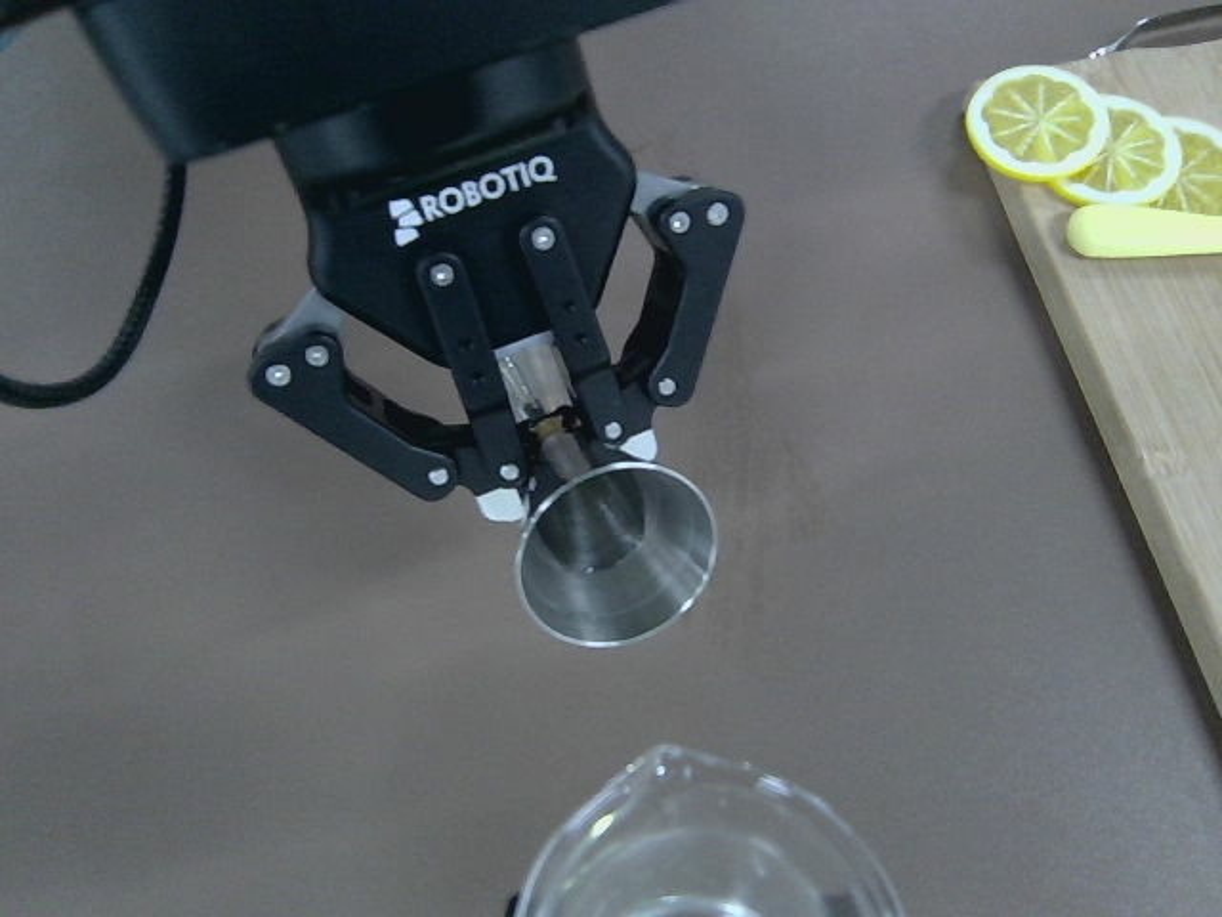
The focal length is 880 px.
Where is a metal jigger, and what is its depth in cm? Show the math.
Pixel: (617, 553)
Opposite edges: (528, 497), (693, 486)
Span in the image = sqrt((693 - 528)**2 + (497 - 486)**2) = 165 px
Real span ~ 4.0 cm
Distance from the camera = focal length * real span / span in the image = 880 * 4.0 / 165 = 21.3 cm
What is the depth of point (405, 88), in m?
0.146
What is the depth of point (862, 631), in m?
0.343
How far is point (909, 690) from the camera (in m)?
0.336
